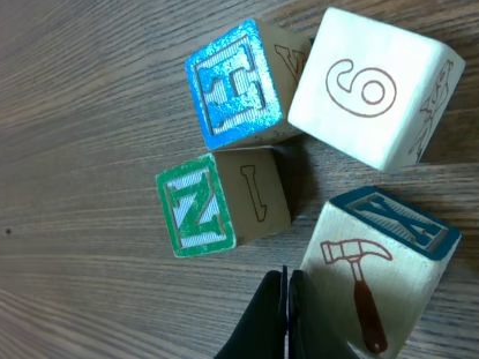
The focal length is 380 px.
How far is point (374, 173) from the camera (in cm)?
11.6
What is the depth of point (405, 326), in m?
0.084
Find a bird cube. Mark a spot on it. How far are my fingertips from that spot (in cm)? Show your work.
Where the fingertips would meet: pixel (287, 288), depth ≈ 9.5 cm
Bird cube: pixel (382, 72), depth ≈ 8.2 cm
Forward = object depth - fingertip depth = 8.2 - 9.5 = -1.3 cm
Right of the fingertips ≈ 2.1 cm
Down from the fingertips ≈ -5.2 cm
Straight-line distance = √(forward² + right² + down²) = √((-1.3)² + 2.1² + (-5.2)²) = 5.8 cm
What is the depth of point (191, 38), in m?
0.157
